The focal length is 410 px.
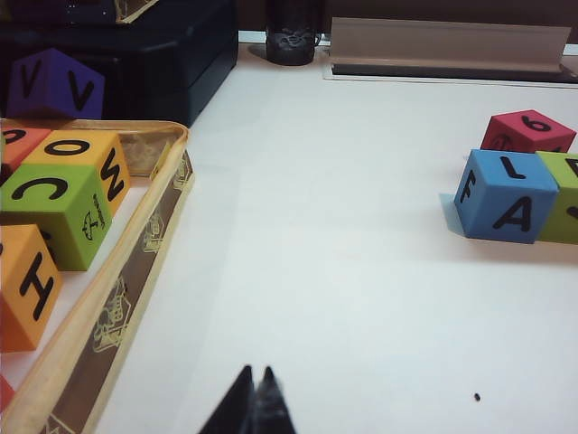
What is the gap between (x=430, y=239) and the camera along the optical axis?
1.032 ft

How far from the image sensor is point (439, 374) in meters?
0.226

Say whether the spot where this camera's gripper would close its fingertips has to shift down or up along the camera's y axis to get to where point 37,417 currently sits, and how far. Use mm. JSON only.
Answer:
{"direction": "down", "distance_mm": 36}

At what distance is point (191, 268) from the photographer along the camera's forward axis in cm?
28.2

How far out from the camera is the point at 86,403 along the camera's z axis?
0.638 feet

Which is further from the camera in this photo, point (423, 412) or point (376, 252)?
point (376, 252)

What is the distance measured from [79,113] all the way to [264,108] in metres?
0.210

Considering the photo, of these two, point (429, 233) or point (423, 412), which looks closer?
point (423, 412)

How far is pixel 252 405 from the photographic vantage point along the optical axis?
9.0 centimetres

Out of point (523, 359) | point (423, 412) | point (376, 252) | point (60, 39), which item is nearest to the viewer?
point (423, 412)

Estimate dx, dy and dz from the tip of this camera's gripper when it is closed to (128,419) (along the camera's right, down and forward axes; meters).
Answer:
(-0.073, 0.060, 0.107)

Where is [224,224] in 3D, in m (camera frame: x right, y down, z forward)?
(-0.057, 0.005, 0.320)

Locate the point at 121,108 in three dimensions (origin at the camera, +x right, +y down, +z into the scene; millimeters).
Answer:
(-169, -106, 396)

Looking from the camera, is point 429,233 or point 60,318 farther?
point 429,233

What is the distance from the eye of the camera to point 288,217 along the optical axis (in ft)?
1.081

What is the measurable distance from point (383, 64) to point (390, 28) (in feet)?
0.178

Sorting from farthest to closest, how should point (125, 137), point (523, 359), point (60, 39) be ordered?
point (60, 39)
point (125, 137)
point (523, 359)

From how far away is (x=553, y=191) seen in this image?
283 mm

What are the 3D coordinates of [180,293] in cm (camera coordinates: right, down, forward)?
(-7.5, 4.8, 26.5)

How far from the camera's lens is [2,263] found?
0.689ft

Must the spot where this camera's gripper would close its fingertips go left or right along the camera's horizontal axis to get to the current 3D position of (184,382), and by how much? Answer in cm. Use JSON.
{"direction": "left", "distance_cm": 5.0}

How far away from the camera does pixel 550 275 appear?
0.946 ft

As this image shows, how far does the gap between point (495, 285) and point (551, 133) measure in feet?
0.525

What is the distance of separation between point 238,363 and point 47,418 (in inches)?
3.74

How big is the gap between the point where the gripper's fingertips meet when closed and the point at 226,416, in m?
0.016

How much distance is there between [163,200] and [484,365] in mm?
231

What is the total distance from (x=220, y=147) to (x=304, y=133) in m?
0.093
